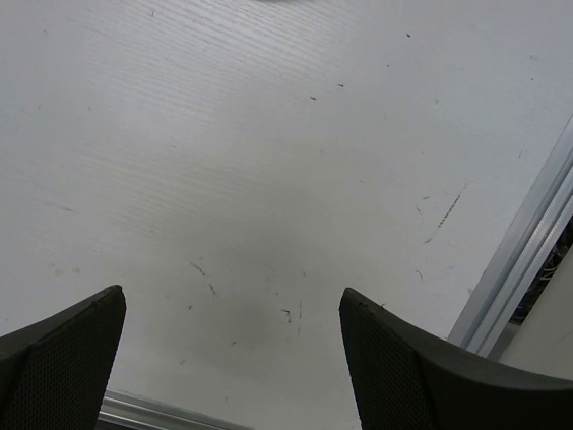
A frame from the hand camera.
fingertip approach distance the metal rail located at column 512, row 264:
5.0 in
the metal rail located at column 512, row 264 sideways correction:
9.3 in right
